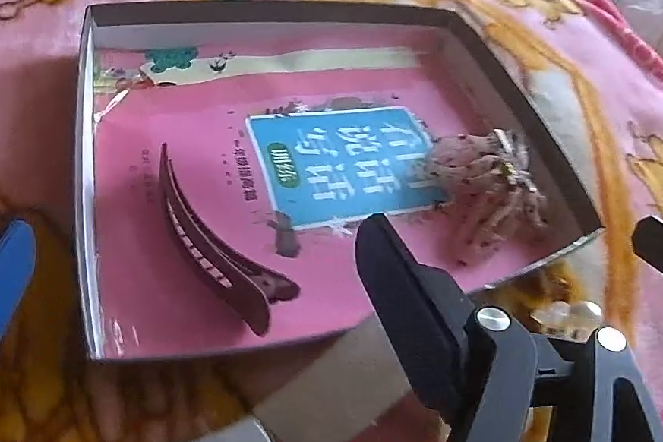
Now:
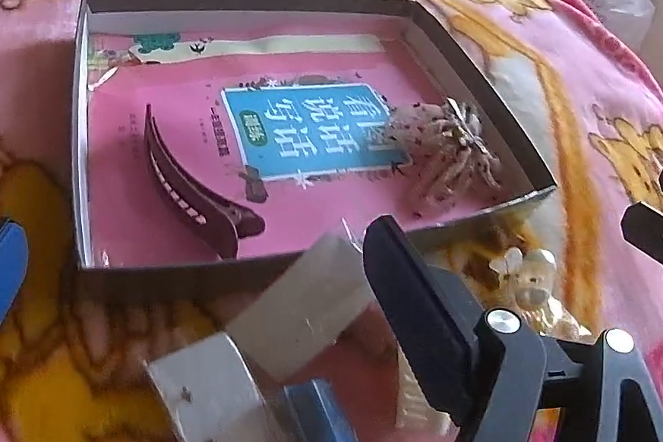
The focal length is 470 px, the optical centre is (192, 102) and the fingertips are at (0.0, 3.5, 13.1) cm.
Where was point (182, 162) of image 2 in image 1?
[203, 215]
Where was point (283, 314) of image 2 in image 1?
[319, 394]
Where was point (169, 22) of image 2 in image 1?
[185, 35]
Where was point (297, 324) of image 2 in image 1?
[333, 404]
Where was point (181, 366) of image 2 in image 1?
out of view
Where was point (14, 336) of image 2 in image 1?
[18, 417]
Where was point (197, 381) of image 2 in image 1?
out of view
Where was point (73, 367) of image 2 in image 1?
out of view
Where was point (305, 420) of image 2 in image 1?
out of view
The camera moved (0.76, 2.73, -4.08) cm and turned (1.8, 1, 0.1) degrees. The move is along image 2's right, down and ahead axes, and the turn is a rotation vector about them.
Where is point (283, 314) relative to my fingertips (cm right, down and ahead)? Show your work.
In image 1: (319, 394)
Lens distortion: too large to triangulate
Estimated depth ≈ 19.4 cm
Right of the camera ≈ 4.1 cm
Down from the camera ≈ 9.6 cm
Offset = (right, down, depth) - fingertips = (4.1, 9.6, 19.4) - (0.0, 3.5, 13.1) = (4.1, 6.1, 6.3) cm
Between the fingers? no
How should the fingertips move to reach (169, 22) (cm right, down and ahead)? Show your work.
In image 1: (185, 35)
Lens distortion: small
Without the rotation = (185, 35) rotated by (-1.8, -1, -0.1) degrees = (177, 50)
Disparity in y = 50 - 22 = 28 px
Pixels from centre = 50 - 102 = -52 px
Depth = (focal length * move down - pixels from centre * move ahead) / disparity = (470 * 2.73 - (-52) * (-4.08)) / 28 = (1283.1 - 212.16) / 28 = 1070.94 / 28 = 38.2 cm
Right of the camera = (x - centre x) * depth / focal length = (169 - 192) * 38.2 / 470 = -1.9 cm
Down from the camera = (y - centre y) * depth / focal length = (22 - 102) * 38.2 / 470 = -6.5 cm
Offset = (right, down, depth) - fingertips = (-1.9, -6.5, 38.2) - (0.0, 3.5, 13.1) = (-1.9, -10.0, 25.1) cm
Between the fingers? no
